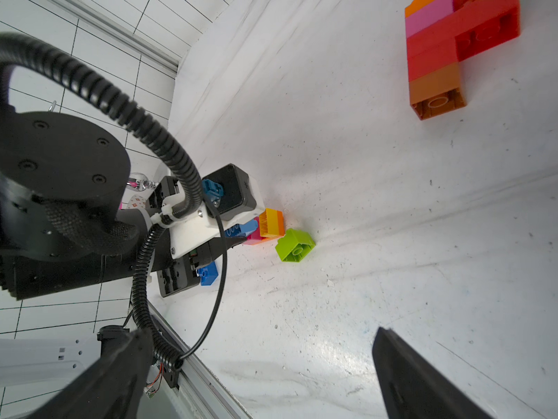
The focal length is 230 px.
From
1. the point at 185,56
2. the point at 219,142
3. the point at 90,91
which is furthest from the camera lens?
the point at 185,56

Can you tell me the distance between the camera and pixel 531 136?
0.561 ft

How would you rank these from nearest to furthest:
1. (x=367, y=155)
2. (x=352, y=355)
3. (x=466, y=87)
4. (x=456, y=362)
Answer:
(x=456, y=362) → (x=466, y=87) → (x=352, y=355) → (x=367, y=155)

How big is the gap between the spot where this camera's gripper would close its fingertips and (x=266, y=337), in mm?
234

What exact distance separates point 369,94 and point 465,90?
0.08 metres

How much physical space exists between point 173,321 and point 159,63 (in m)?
0.77

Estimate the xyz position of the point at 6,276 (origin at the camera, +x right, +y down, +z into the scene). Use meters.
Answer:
(-0.172, 0.040, 0.135)

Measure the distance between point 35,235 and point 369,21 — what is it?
352mm

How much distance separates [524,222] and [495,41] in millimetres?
127

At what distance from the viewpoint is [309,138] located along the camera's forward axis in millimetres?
309

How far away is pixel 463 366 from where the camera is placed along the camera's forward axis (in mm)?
175

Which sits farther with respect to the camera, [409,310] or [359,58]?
[359,58]

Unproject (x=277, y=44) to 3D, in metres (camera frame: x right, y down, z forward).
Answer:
(-0.004, -0.255, 0.391)

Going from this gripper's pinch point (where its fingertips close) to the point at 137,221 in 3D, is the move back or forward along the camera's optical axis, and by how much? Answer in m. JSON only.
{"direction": "forward", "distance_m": 0.085}

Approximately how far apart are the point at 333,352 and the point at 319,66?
0.32 meters

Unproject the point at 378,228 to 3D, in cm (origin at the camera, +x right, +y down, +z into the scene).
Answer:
(9.4, 1.7, 23.0)

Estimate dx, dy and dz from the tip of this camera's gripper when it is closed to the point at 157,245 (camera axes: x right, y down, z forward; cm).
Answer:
(-9.8, -2.2, 9.9)

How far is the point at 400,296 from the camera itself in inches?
8.22

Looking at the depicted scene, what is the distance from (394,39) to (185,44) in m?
0.69

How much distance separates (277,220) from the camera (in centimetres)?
31.0

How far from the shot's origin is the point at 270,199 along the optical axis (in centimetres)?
34.1

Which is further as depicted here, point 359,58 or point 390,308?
point 359,58

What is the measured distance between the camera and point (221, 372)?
356 mm

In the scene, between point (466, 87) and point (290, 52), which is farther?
point (290, 52)

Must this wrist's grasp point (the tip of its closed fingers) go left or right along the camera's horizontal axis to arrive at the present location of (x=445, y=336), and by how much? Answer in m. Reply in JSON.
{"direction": "right", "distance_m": 0.130}

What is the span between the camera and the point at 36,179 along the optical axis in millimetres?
99

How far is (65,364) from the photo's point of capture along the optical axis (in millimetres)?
345
